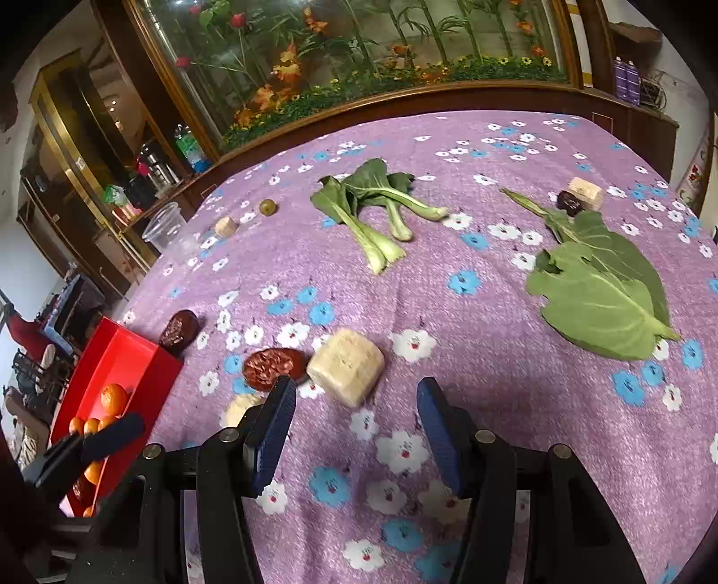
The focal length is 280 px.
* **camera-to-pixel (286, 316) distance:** 21.2cm
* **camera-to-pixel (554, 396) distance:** 10.9cm
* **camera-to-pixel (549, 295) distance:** 14.2cm
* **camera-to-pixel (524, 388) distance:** 12.1cm
